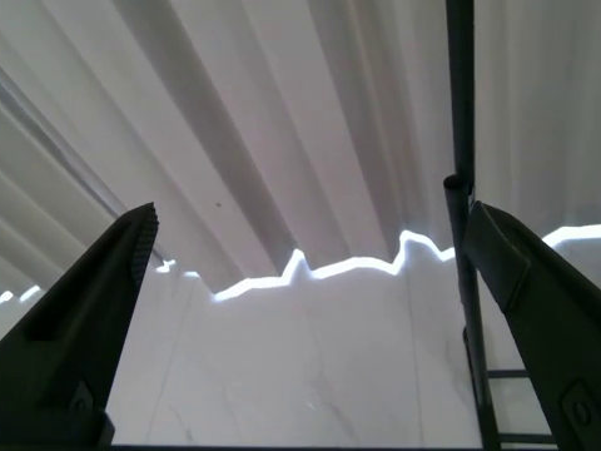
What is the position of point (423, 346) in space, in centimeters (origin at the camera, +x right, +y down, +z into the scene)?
(32.6, 32.1, 109.3)

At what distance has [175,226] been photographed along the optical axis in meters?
1.259

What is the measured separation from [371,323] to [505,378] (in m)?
0.351

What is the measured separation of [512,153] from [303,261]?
2.273 feet

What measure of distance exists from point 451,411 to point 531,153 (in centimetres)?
64.2

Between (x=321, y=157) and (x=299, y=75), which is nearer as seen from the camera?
(x=299, y=75)

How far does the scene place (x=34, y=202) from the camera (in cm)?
132.4

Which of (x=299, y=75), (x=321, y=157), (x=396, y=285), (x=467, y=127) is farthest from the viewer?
(x=396, y=285)

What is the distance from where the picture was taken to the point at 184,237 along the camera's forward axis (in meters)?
1.291

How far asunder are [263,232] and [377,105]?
518mm

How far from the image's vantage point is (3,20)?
81.1 cm

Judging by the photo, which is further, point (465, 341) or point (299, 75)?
point (465, 341)

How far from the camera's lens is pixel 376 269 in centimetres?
128.1

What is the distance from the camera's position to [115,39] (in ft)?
2.679

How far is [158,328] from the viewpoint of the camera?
1410mm

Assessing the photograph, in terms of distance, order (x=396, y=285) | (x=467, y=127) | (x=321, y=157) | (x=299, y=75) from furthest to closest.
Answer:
(x=396, y=285)
(x=321, y=157)
(x=299, y=75)
(x=467, y=127)

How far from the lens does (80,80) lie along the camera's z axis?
2.981ft

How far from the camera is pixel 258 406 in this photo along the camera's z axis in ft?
3.696

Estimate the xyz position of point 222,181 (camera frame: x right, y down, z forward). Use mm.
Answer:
(-211, -119, 1099)

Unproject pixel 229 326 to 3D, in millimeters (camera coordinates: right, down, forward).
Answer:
(-230, 331, 1324)

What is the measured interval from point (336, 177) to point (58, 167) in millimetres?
848

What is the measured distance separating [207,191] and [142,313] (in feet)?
2.055

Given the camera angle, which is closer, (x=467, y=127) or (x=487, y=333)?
(x=467, y=127)
